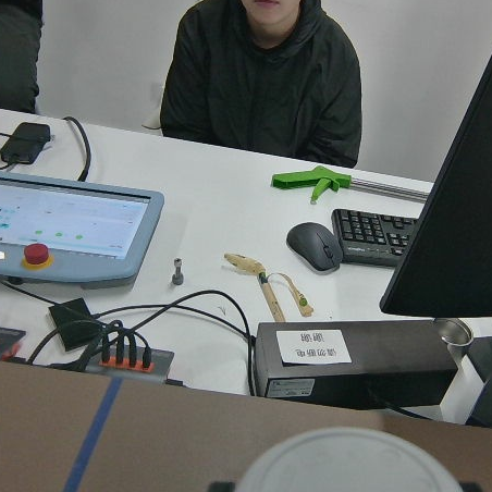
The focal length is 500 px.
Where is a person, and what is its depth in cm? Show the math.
Position in the image: (266, 68)
Opposite edges: (175, 42), (359, 73)
Span in pixels = √((359 − 175)² + (73 − 42)²) = 187 px
Real span ≈ 40.9 cm
Distance from the camera = focal length × real span ÷ span in pixels = 500 × 40.9 ÷ 187 = 109.4 cm
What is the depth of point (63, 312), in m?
0.622
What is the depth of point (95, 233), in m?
0.727
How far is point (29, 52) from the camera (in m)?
1.240
